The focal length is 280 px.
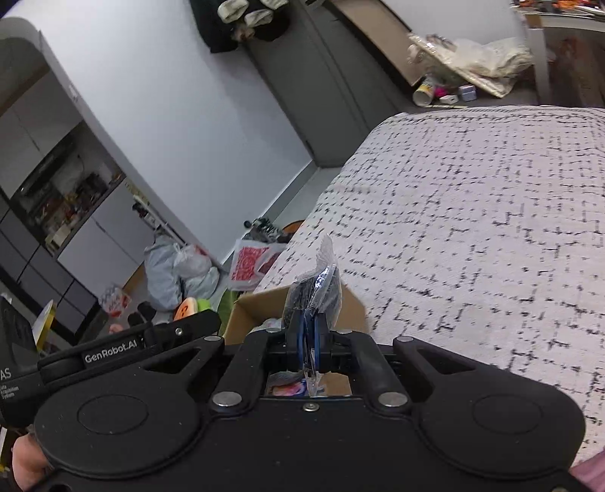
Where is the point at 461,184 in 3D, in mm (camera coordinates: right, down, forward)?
(247, -107, 406)

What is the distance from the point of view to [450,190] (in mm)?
410

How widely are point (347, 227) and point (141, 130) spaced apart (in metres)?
1.111

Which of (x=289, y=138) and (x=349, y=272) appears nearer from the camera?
(x=349, y=272)

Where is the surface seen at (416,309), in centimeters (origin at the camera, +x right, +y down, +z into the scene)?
(12.9, 7.3, 32.3)

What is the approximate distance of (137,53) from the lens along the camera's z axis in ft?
2.928

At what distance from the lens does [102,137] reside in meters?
0.986

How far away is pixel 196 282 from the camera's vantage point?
4.446ft

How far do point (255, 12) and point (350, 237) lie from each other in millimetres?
1110

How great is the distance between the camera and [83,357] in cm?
10.6

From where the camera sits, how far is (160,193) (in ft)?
3.810

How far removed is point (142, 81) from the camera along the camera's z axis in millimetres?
965

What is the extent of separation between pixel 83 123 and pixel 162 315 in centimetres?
203.4

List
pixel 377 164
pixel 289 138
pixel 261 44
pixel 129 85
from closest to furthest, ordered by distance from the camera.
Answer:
pixel 377 164 → pixel 129 85 → pixel 261 44 → pixel 289 138

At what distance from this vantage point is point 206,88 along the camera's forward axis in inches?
47.40

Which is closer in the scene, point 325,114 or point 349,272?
point 349,272

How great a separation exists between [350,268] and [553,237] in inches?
11.79

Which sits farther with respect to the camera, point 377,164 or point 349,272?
point 377,164

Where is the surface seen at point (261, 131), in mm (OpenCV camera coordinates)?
(-279, -671, 1491)

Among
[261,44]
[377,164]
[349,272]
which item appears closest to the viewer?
[349,272]

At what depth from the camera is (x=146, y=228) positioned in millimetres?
2127

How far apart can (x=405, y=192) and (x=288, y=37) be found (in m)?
1.196

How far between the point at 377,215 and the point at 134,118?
1.176 m
